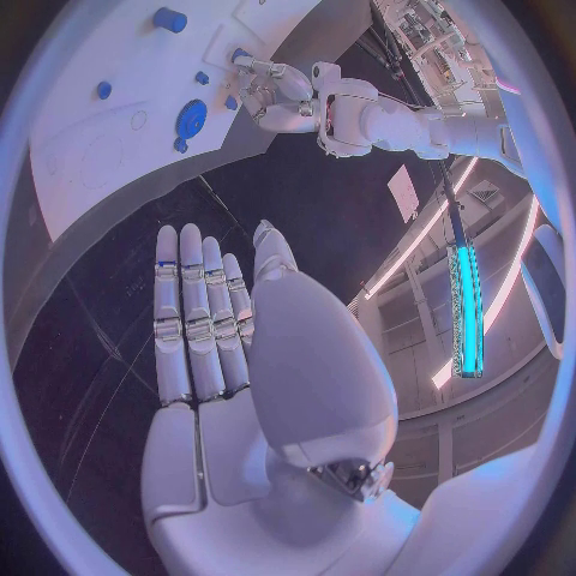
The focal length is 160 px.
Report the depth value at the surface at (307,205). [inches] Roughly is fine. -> ~39 inches
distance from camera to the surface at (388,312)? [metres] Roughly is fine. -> ~2.96 metres
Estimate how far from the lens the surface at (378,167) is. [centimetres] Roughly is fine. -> ~90 centimetres
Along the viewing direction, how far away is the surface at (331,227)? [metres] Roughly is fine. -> ~1.04 metres
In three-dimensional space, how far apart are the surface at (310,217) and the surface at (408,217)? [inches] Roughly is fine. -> ~32 inches
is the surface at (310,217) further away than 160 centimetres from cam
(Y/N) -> N
